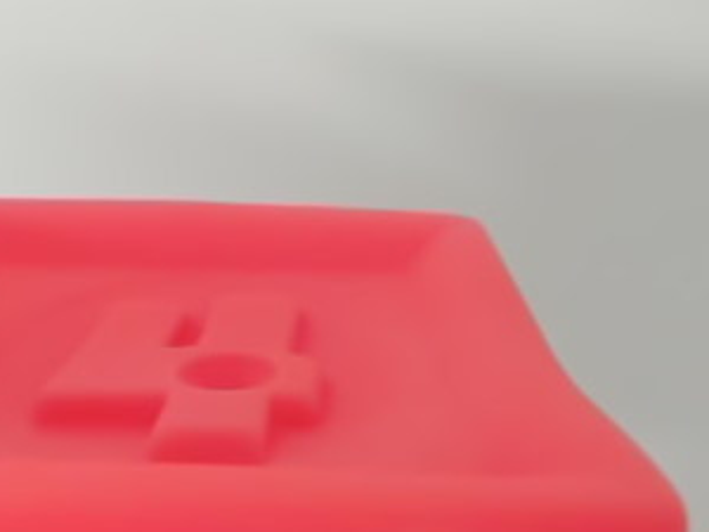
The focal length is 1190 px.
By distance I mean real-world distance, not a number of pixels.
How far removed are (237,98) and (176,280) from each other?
10.9 centimetres

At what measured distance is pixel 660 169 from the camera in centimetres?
21.9

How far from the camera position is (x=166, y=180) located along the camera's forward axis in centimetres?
21.0

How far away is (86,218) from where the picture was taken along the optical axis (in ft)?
0.336

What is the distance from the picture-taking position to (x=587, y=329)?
0.227m

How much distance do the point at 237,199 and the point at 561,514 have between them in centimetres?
14.6

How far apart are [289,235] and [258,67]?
0.104 metres

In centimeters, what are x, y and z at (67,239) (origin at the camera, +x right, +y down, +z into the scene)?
(-2.5, -0.2, 10.1)

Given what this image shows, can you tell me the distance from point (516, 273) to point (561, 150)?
0.078ft

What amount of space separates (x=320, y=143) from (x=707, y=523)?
0.107 meters

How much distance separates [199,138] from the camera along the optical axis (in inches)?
8.18

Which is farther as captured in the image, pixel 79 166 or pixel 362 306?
pixel 79 166

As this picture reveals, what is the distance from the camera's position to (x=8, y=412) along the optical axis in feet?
0.262

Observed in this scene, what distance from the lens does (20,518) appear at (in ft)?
0.219

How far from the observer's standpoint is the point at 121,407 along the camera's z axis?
0.080 meters

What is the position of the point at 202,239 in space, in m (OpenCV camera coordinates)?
(-0.013, -0.002, 0.104)

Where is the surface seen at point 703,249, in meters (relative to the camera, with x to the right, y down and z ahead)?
(0.062, -0.003, 0.224)

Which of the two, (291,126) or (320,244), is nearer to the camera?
(320,244)

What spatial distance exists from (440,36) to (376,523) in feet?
0.485

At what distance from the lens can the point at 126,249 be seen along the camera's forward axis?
103 millimetres
